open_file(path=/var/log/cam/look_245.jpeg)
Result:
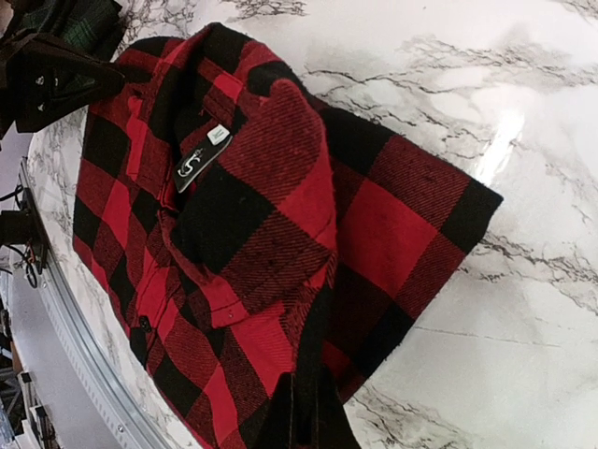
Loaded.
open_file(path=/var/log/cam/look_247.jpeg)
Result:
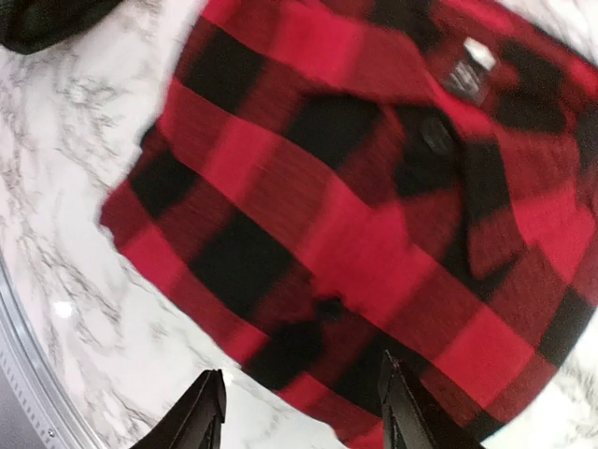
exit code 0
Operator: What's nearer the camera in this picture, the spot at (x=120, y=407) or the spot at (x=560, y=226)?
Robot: the spot at (x=560, y=226)
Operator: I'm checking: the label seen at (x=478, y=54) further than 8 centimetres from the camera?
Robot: yes
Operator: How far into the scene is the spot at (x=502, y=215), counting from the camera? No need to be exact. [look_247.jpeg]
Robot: 11 centimetres
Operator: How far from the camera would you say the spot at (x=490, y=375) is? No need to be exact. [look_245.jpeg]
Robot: 13 centimetres
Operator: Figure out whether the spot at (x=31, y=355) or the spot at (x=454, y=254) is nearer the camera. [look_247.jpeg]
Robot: the spot at (x=454, y=254)
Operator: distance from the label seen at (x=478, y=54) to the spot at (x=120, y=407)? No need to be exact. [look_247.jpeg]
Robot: 33 centimetres
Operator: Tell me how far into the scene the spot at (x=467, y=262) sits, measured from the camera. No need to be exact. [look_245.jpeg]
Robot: 14 centimetres
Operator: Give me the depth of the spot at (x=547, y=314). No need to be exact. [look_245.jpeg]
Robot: 11 centimetres
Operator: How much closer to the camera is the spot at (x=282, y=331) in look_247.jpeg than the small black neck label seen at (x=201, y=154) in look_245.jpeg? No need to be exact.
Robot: 3 centimetres
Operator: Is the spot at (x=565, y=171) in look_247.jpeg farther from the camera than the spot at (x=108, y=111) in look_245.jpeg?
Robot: no
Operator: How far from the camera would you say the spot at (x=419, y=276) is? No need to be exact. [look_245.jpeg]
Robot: 14 centimetres
